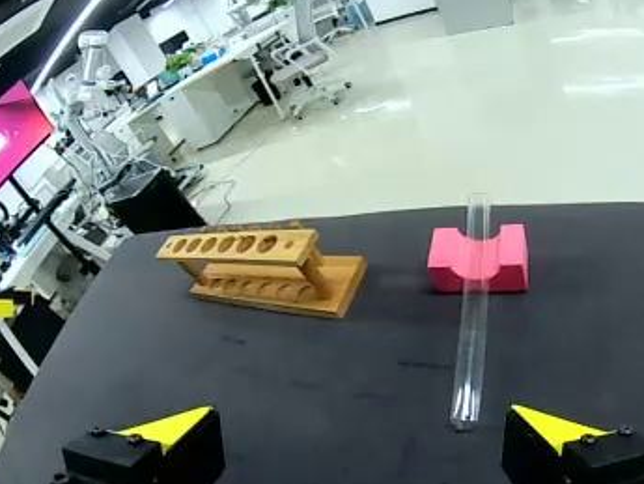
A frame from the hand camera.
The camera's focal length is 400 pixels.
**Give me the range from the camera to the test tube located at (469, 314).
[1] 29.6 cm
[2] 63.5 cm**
1

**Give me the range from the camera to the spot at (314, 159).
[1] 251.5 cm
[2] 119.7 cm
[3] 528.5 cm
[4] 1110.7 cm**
1

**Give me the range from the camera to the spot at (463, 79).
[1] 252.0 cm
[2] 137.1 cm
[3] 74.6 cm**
1

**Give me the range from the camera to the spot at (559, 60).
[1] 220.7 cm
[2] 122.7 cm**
1

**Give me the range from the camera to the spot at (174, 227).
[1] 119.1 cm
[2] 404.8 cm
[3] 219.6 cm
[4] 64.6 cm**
3

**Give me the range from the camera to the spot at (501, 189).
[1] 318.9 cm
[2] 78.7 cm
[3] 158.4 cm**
3

